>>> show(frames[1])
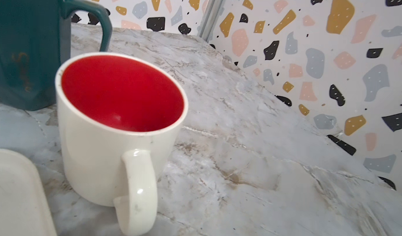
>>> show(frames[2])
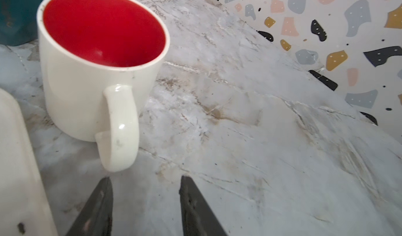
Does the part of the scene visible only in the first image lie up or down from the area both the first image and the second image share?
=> Up.
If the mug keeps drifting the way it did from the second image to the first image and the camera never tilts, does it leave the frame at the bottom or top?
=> Bottom.
